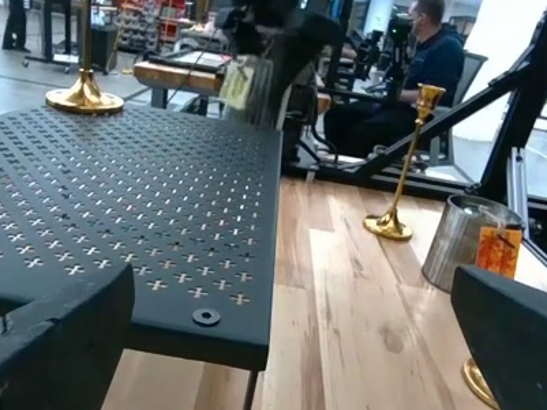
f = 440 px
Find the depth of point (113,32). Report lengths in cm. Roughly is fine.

~348 cm.

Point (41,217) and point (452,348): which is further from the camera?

Point (452,348).

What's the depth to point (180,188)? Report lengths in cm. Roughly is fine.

~26 cm.

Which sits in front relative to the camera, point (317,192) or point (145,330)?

Point (145,330).

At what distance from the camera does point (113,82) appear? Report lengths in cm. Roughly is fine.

~335 cm.

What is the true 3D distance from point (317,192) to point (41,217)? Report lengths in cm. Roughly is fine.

~54 cm.

